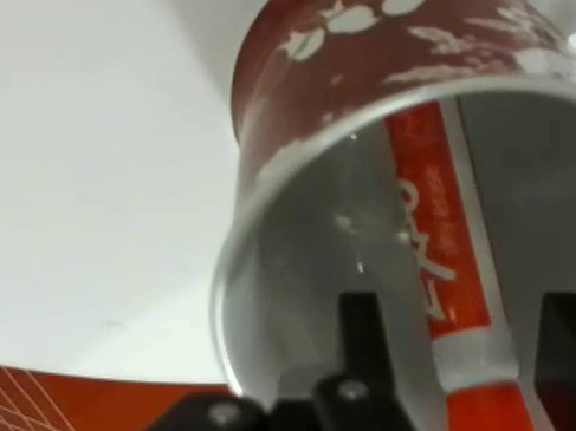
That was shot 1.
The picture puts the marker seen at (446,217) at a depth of 7.2 in.
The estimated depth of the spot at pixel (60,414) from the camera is 26.4 in.
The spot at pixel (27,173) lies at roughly 9.7 in from the camera.
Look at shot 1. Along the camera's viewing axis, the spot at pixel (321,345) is 7.8 in out.
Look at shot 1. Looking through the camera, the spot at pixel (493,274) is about 7.1 in away.
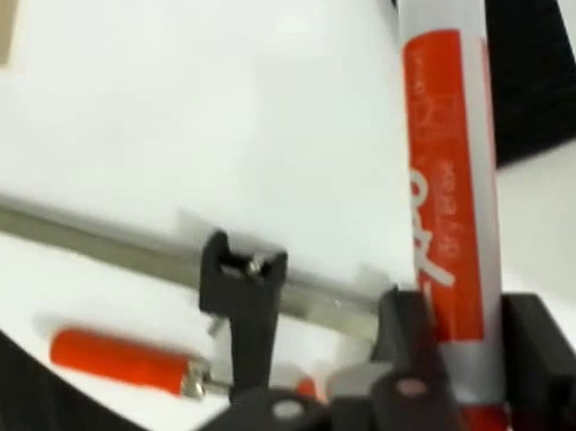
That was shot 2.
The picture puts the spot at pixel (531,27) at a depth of 14.0 in.
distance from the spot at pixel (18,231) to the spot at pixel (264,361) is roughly 6.1 in
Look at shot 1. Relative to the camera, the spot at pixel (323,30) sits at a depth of 7.3 in.
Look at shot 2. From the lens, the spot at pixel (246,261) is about 18.1 in away.
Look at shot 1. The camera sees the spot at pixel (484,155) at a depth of 9.2 in.
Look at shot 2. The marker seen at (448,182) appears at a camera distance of 6.5 in.
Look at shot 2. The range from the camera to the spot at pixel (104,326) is 20.1 in.
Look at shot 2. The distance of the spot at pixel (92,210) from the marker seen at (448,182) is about 13.2 in.
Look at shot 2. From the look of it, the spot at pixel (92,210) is 18.5 in from the camera.
